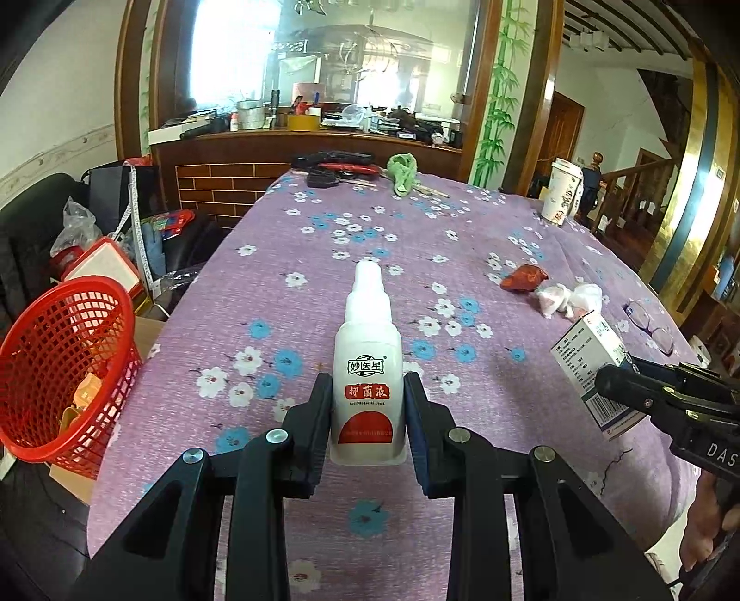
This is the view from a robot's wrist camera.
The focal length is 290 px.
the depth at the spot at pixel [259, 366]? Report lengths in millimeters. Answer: It's roughly 204mm from the lens.
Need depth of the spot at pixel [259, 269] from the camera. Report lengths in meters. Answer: Depth: 0.298m.
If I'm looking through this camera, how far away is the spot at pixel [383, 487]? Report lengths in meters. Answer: Looks like 0.149m.
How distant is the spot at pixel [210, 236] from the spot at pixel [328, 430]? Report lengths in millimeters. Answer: approx 1037mm
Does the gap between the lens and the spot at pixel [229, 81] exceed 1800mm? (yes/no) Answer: no
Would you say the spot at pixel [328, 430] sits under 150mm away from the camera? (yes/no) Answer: yes
